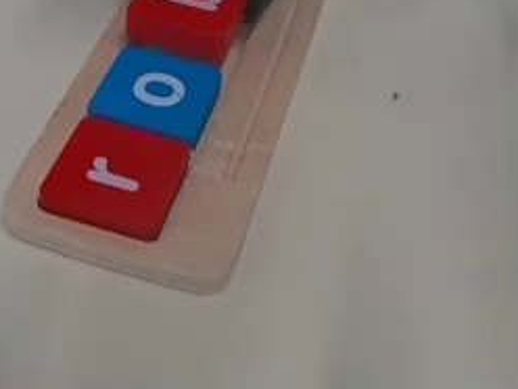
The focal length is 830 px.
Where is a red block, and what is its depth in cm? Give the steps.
Position in the image: (115, 178)
Endpoints: (57, 159), (175, 195)
Span in pixels = sqrt((175 - 57)^2 + (195 - 159)^2) = 123 px
Real span: about 3.4 cm
Distance from the camera = focal length * real span / span in pixels = 830 * 3.4 / 123 = 22.9 cm
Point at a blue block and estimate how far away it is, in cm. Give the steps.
Position in the image: (151, 90)
Endpoints: (105, 76), (211, 109)
Span in pixels = sqrt((211 - 105)^2 + (109 - 76)^2) = 111 px
Real span: about 3.3 cm
Distance from the camera = focal length * real span / span in pixels = 830 * 3.3 / 111 = 24.7 cm
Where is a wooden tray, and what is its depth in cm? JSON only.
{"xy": [193, 254], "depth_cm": 21.6}
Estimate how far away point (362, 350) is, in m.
0.207
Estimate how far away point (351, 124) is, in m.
0.259
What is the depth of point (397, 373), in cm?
20.4
